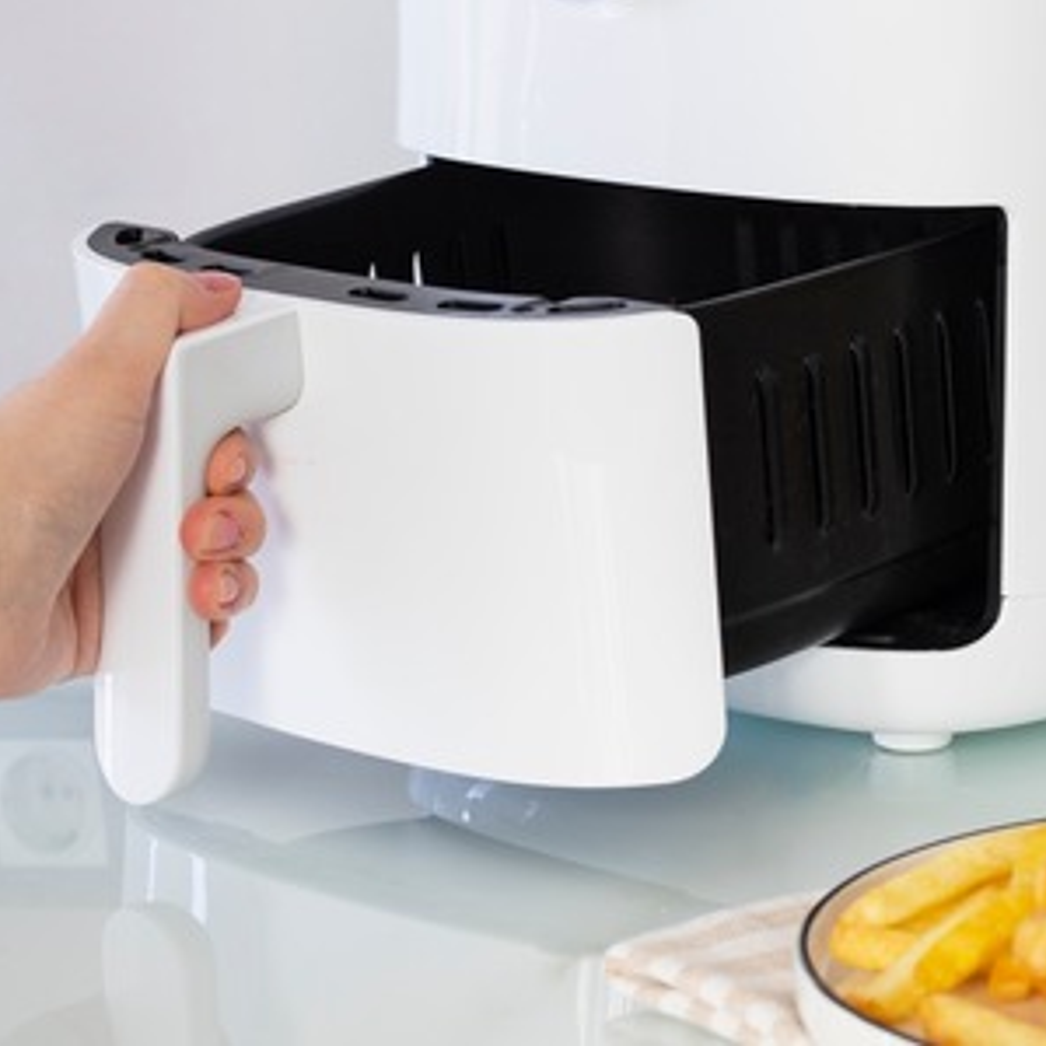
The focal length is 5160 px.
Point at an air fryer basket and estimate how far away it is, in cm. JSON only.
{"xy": [778, 365], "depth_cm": 134.8}
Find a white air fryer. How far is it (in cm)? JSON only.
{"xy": [806, 222], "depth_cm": 149.4}
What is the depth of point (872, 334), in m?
1.380
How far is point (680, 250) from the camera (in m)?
1.506
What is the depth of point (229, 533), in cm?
130.9
